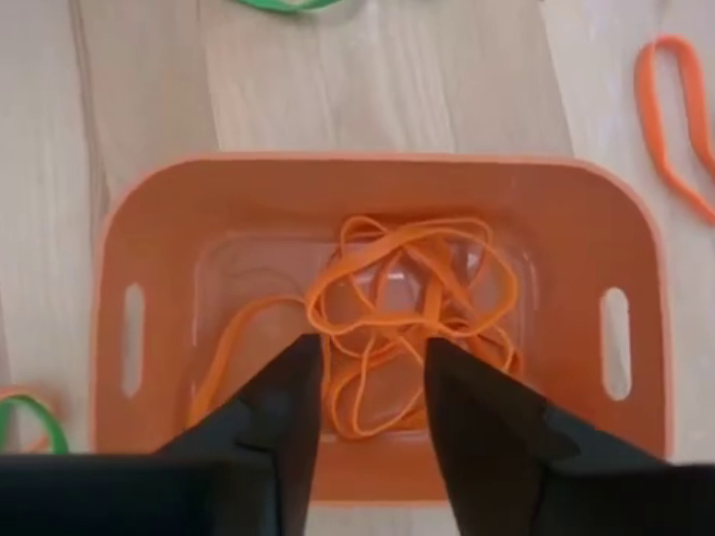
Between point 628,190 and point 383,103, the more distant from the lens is point 383,103.
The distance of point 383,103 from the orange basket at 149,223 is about 106 mm.
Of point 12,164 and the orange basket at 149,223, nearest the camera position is the orange basket at 149,223.
